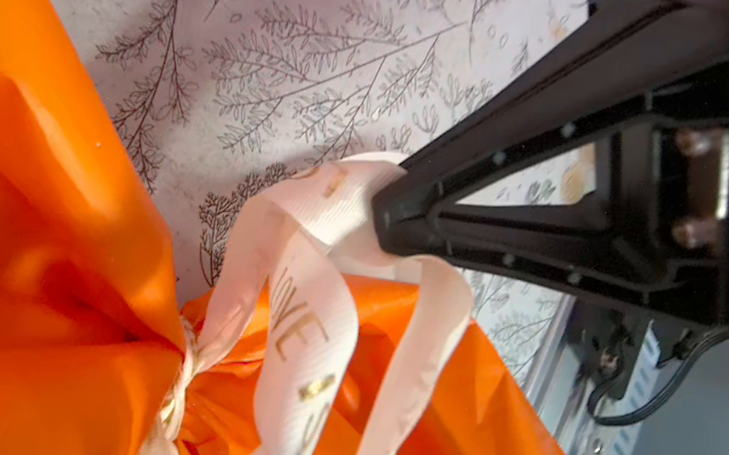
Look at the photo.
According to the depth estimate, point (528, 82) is 14.1 centimetres from the camera.
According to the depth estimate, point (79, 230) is 11.6 centimetres from the camera.
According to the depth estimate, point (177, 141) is 19.4 centimetres from the camera.
